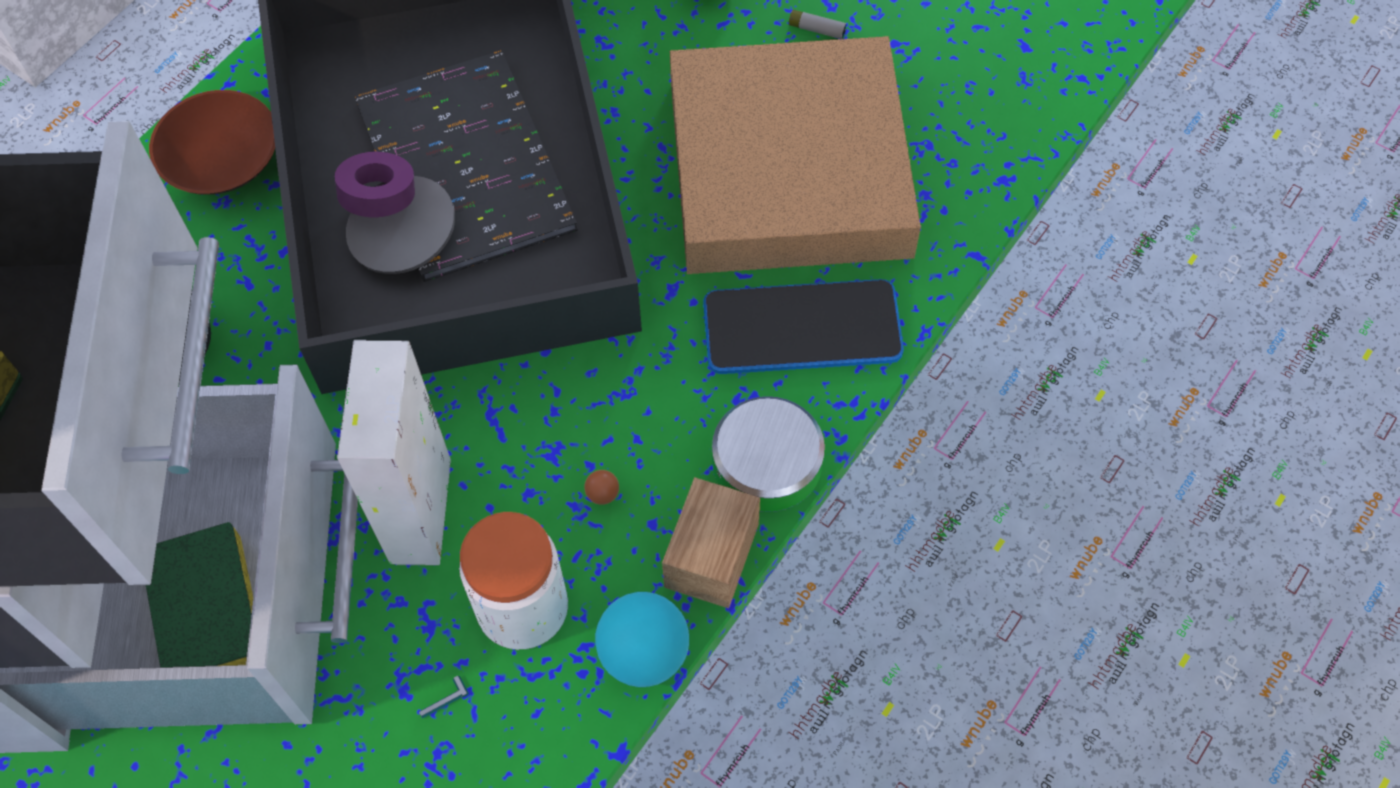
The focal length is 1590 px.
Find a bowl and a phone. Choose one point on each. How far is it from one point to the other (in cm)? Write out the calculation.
Bowl: pixel (213, 142), depth ≈ 137.2 cm
Phone: pixel (802, 326), depth ≈ 127.7 cm
Offset in the image plane ≈ 52.8 cm
Depth offset = 137.2 - 127.7 = 9.5 cm
Total distance = √(offset in the image plane² + depth offset²) = √(52.8² + 9.5²) = 53.6 cm
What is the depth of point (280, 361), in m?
1.276
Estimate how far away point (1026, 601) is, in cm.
209.9
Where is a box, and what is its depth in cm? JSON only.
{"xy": [395, 452], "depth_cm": 103.0}
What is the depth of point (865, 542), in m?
2.140
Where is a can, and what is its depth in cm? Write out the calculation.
Pixel: (769, 451)
Opposite edges: (720, 420), (817, 482)
Apparent span = √((817 - 720)² + (482 - 420)²) = 115 px
Actual span ≈ 8.8 cm
Depth = focal length × actual span / apparent span = 1590 × 8.8 / 115 = 121.7 cm
